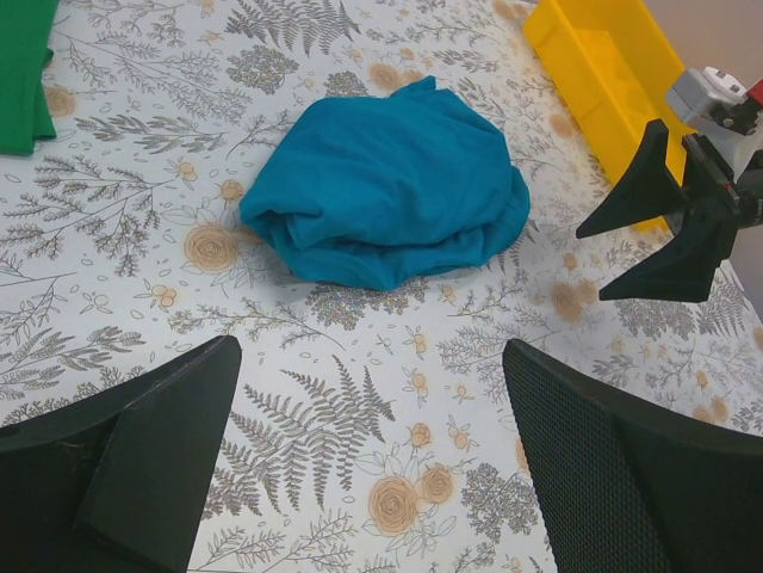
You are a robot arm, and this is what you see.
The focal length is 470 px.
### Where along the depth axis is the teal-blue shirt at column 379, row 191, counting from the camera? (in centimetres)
Somewhere near 36.6 cm.

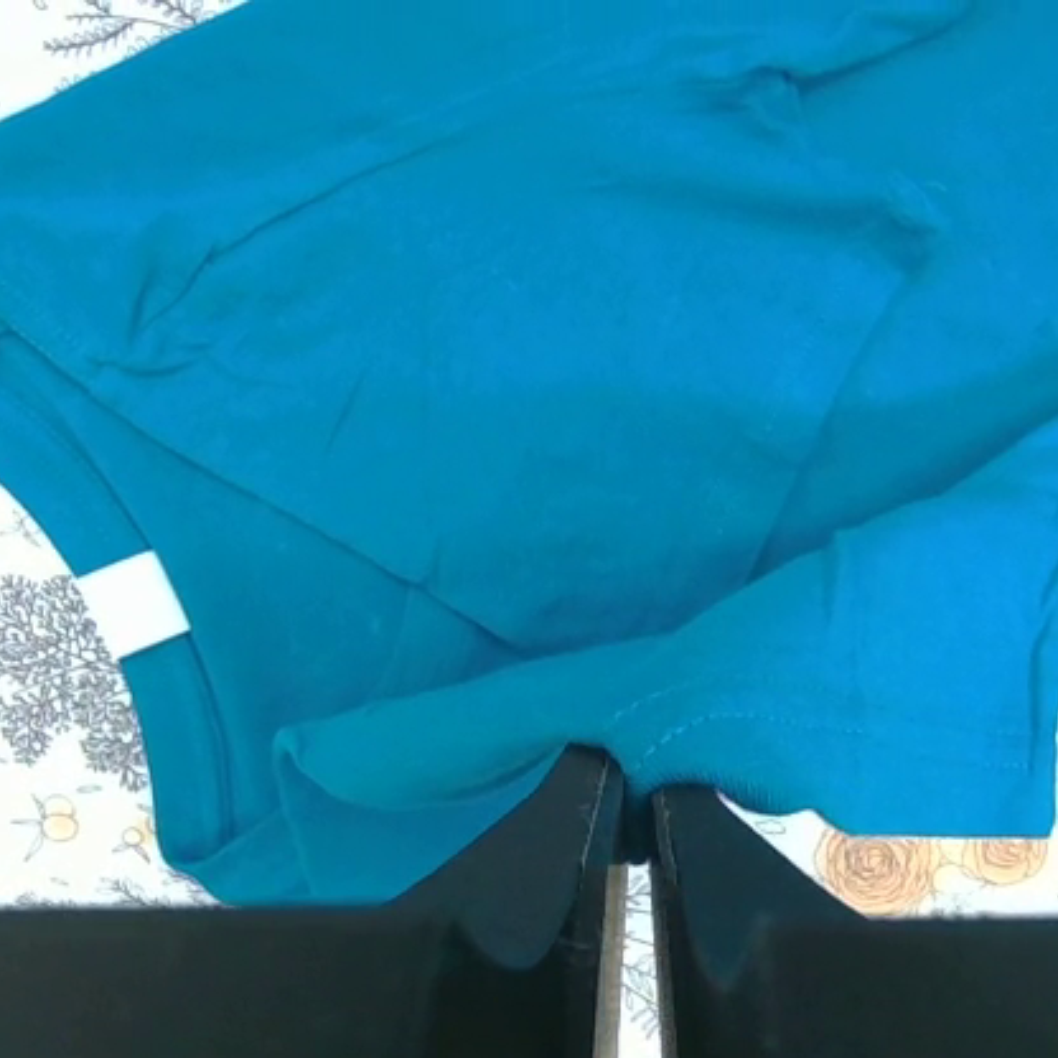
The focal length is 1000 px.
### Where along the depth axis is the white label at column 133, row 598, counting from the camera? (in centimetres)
Somewhere near 29.0 cm.

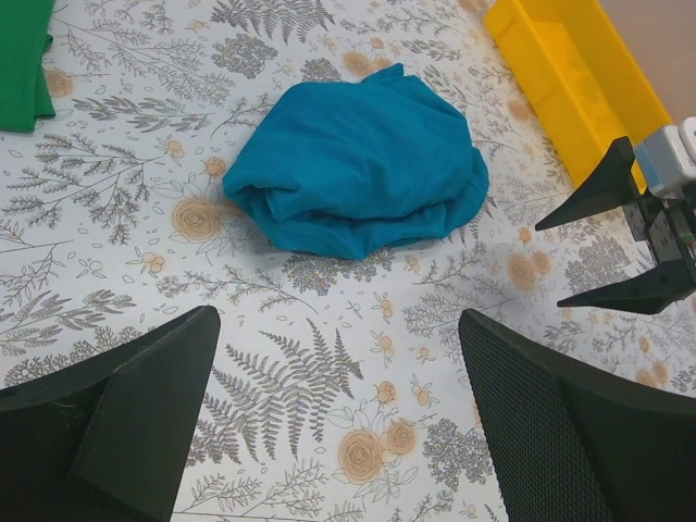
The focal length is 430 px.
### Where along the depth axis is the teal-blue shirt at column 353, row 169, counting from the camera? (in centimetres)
Somewhere near 36.5 cm.

